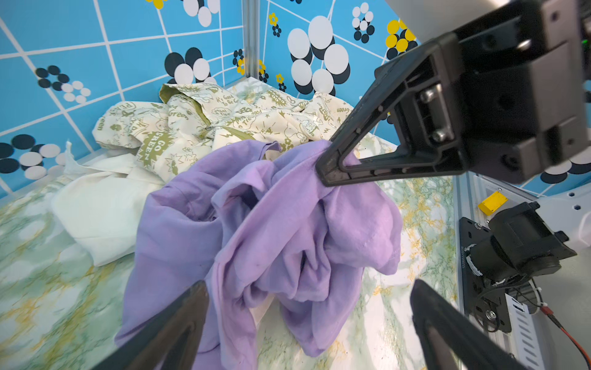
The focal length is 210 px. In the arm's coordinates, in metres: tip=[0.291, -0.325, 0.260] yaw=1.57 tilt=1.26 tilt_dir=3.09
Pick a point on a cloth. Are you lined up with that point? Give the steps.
Cloth: at (247, 225)
Spot straight below the gripper: (273, 360)
Offset right in the picture ~ -0.034 m
Offset up in the picture ~ 0.040 m
Picture right, in the arm's axes = (cos(yaw), sin(yaw)) = (cos(1.57), sin(1.57)) = (0.001, 1.000)
Picture up, in the arm's axes = (-sin(yaw), cos(yaw)) = (-1.000, 0.001)
Move = offset right * picture right + offset up * picture up = -0.034 * (0.001, 1.000) + 0.040 * (-1.000, 0.001) = (-0.040, -0.034) m
New position = tip + move = (0.291, -0.325) + (-0.040, -0.034) = (0.251, -0.359) m
Length of the move = sqrt((-0.040)**2 + (-0.034)**2) = 0.052 m
Lined up (within 0.02 m)? 0.052 >= 0.02, so no
